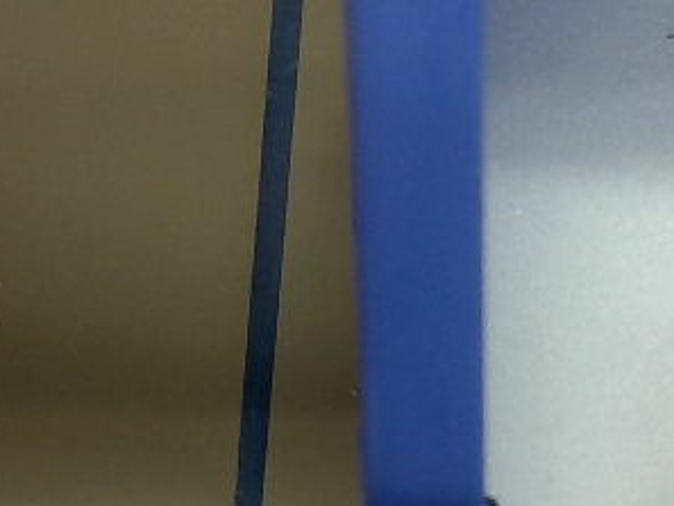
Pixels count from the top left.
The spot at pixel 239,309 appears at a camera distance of 37.3 cm.
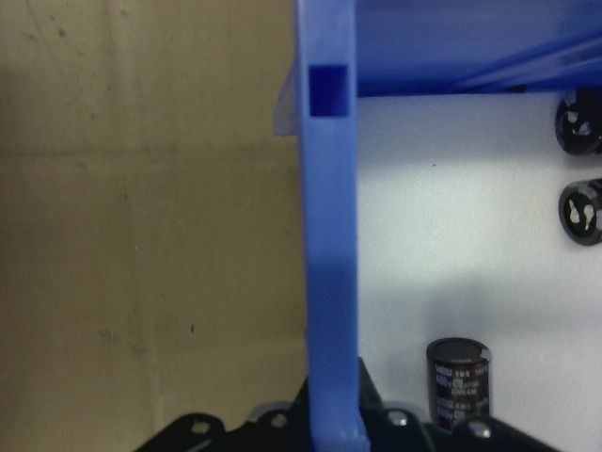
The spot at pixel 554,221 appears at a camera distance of 32.9 cm.
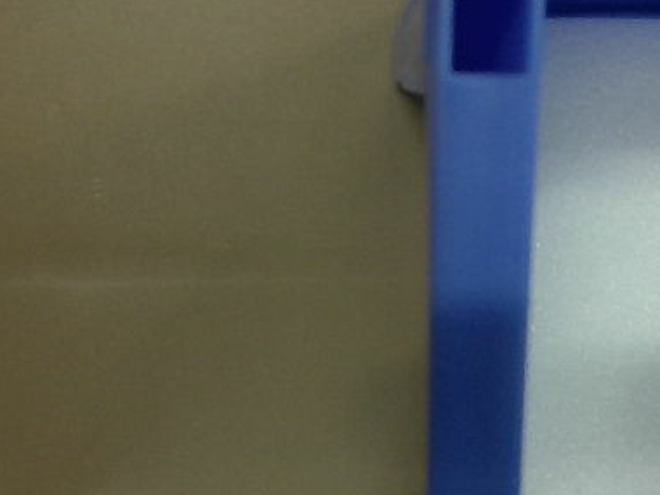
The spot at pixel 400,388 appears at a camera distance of 23.7 cm.
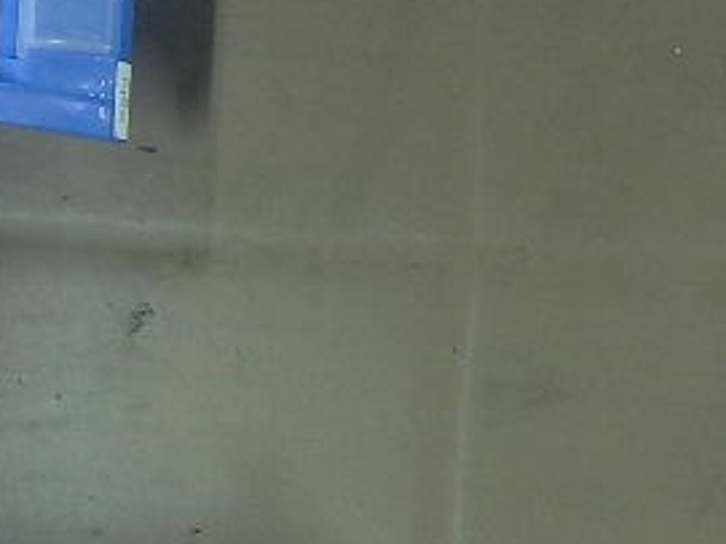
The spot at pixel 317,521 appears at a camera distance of 46.3 cm.
